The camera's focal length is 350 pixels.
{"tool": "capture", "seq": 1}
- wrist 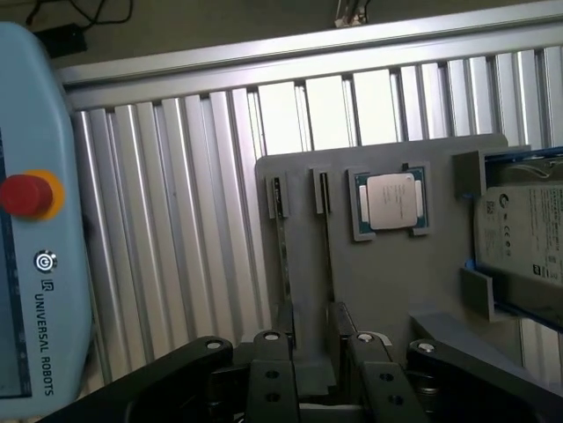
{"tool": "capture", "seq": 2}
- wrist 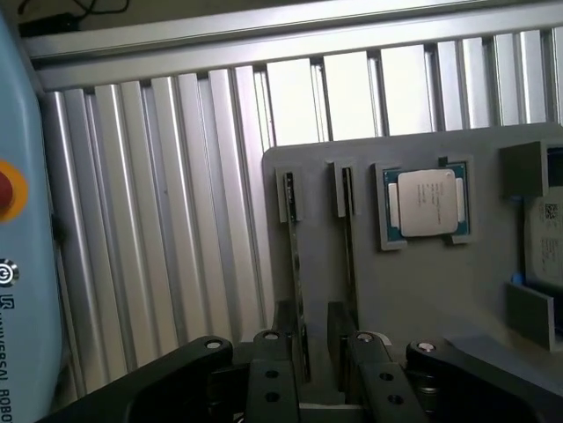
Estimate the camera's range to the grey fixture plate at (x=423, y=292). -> About 240 millimeters.
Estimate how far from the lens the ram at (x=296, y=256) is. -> About 233 millimeters.
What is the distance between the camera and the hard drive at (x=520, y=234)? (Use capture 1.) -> About 225 millimeters.
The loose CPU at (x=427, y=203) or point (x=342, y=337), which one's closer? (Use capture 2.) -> Point (x=342, y=337).
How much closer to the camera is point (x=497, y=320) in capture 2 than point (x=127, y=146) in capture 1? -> 52 millimeters.
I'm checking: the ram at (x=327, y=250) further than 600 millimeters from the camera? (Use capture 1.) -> Nope.
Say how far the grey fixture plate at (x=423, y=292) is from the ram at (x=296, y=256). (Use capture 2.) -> About 93 millimeters.
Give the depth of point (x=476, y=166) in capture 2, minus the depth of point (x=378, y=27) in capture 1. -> -49 millimeters.
